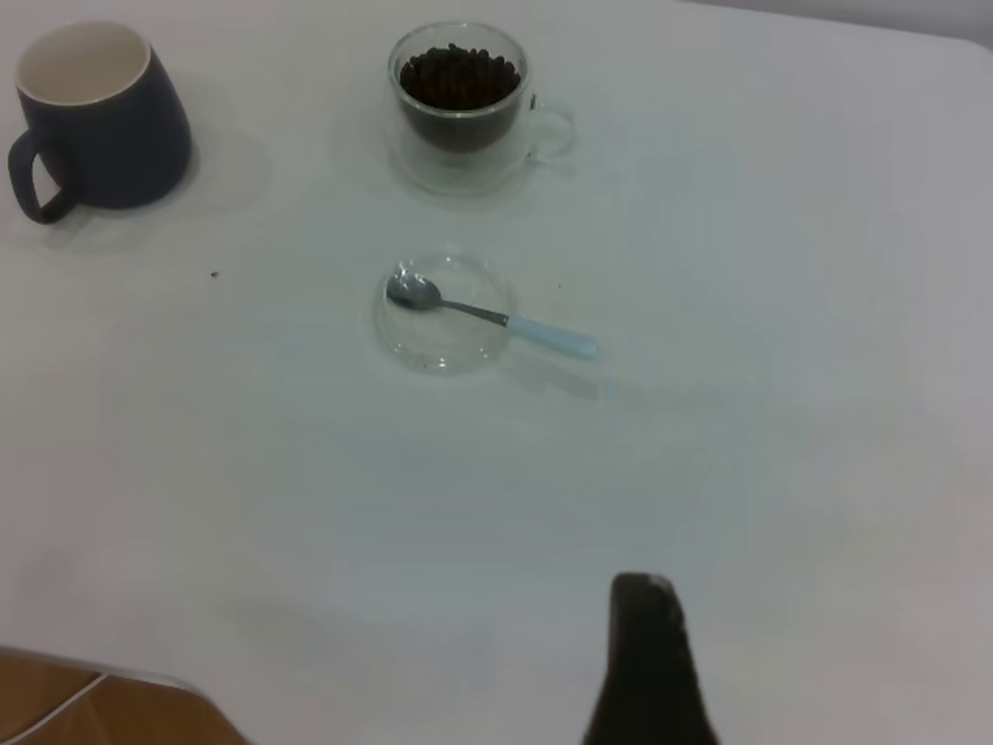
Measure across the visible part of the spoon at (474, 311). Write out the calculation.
Physical size ~ 13.6 cm
Edge pixels: (387, 283), (599, 353)
Apparent size = sqrt((599 - 387)**2 + (353 - 283)**2) = 223 px
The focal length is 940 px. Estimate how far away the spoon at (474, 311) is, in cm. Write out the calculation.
Depth = focal length * physical size / apparent size = 940 * 13.6 / 223 = 57.3 cm
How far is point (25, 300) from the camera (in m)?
0.573
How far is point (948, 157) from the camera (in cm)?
64.9
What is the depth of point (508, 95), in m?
0.584
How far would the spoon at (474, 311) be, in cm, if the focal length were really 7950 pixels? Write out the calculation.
Depth = focal length * physical size / apparent size = 7950 * 13.6 / 223 = 484.8 cm
